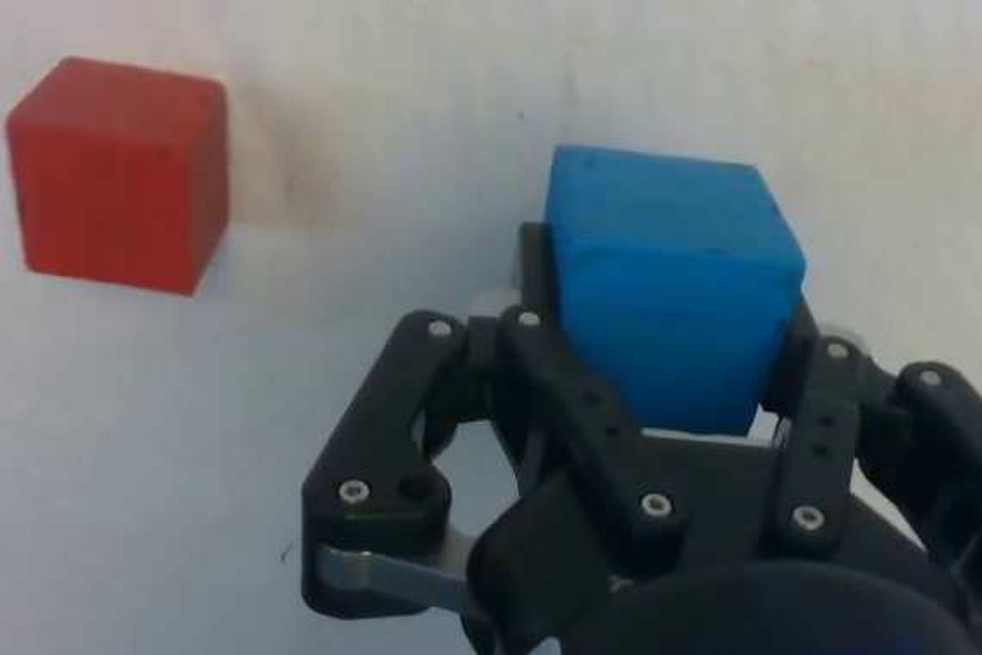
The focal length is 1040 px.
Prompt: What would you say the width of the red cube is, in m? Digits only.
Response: 0.067

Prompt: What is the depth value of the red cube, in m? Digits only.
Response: 0.290

